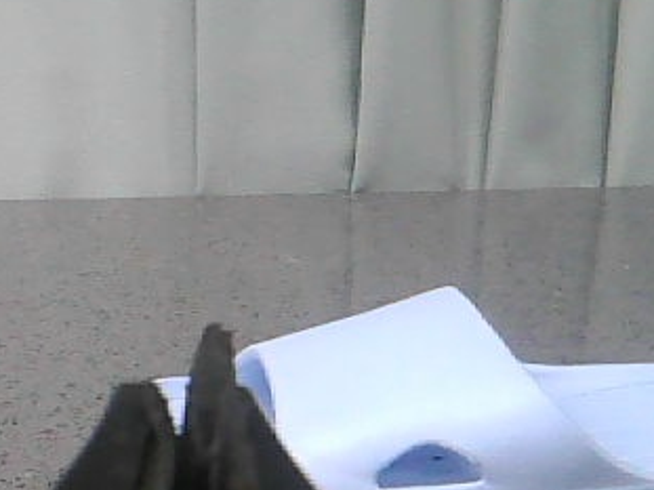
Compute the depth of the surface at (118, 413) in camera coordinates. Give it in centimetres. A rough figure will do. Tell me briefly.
Around 11 cm.
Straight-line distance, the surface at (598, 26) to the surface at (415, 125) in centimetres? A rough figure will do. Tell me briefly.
15 cm
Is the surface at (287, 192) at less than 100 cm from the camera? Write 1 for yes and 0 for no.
1
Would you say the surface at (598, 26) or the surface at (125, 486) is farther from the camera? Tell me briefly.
That would be the surface at (598, 26).
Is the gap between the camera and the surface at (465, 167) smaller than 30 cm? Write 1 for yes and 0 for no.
0
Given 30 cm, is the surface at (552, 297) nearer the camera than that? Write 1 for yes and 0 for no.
0
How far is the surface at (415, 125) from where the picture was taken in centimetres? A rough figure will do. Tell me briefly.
77 cm, roughly.
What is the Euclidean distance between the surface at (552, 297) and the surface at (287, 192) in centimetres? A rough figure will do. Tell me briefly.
It comes to 26 cm.
